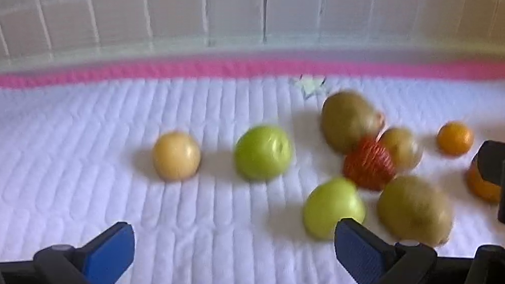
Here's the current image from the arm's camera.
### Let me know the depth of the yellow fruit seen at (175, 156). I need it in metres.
Estimated at 0.320 m.

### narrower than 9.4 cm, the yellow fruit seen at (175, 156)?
Yes.

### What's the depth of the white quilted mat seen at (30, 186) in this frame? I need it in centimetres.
Close to 30.2 cm.

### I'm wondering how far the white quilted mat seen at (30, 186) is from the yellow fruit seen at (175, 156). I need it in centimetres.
~13.9 cm

